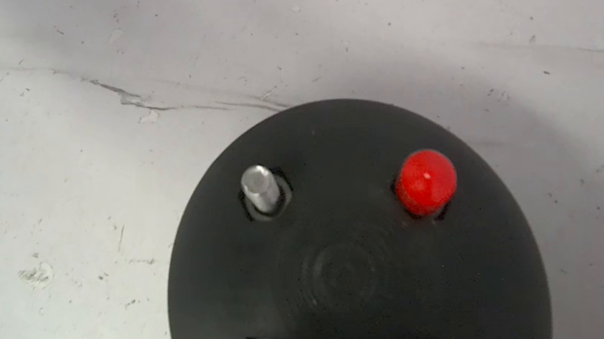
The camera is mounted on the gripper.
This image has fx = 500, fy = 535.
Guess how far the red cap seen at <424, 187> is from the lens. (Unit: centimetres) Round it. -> 11
